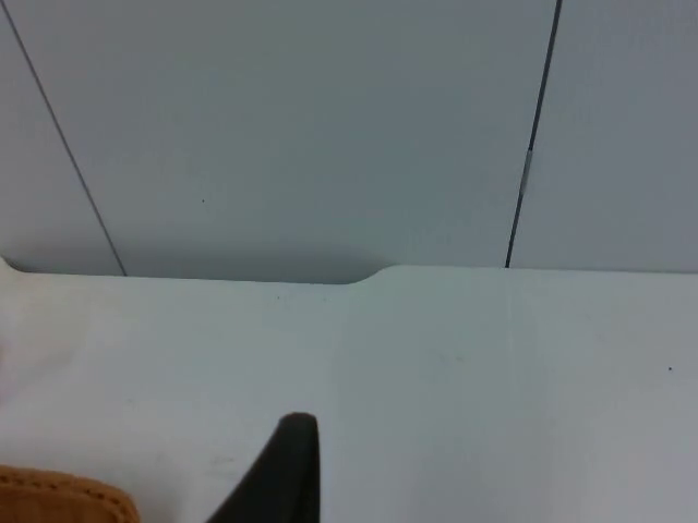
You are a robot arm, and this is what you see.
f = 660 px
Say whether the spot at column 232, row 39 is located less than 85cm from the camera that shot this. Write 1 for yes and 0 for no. 1
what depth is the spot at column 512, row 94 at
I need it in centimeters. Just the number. 51.2
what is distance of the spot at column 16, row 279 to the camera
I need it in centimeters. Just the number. 70.2
